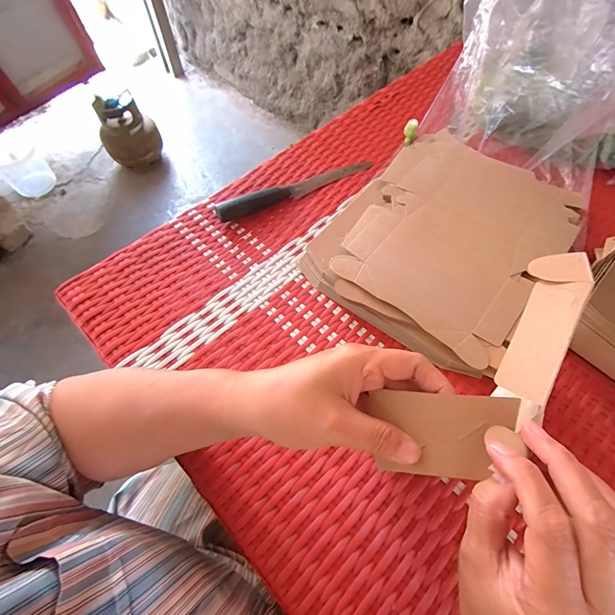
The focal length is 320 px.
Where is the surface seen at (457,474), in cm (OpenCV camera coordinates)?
(8.9, 9.9, 19.3)

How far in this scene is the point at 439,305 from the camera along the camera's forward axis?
0.363 metres

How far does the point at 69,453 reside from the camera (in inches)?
10.44

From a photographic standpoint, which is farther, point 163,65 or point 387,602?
point 163,65

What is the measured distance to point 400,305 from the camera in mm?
361

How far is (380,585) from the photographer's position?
267 mm

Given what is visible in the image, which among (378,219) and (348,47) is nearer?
(378,219)

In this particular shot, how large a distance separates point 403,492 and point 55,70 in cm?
172.1

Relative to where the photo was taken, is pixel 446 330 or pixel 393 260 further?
pixel 393 260

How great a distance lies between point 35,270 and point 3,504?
1458 millimetres

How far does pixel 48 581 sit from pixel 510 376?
30.4cm

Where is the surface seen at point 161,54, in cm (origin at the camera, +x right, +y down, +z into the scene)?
(-92.1, -159.9, 205.3)

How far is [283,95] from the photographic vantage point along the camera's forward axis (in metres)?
1.679

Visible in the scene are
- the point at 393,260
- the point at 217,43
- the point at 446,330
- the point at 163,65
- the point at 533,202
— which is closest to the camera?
the point at 446,330

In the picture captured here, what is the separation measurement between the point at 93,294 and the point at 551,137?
69.0 centimetres

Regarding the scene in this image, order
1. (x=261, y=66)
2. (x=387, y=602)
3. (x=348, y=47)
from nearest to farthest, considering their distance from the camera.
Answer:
1. (x=387, y=602)
2. (x=348, y=47)
3. (x=261, y=66)

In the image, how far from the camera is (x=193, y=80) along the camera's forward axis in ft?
6.874

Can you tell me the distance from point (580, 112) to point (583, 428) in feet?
1.488

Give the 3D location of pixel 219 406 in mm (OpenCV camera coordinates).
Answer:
(-59, 66, 216)

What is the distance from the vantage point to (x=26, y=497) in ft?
0.704

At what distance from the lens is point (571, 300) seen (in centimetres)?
21.1

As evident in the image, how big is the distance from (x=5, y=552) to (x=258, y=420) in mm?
175

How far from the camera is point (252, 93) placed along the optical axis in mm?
1851
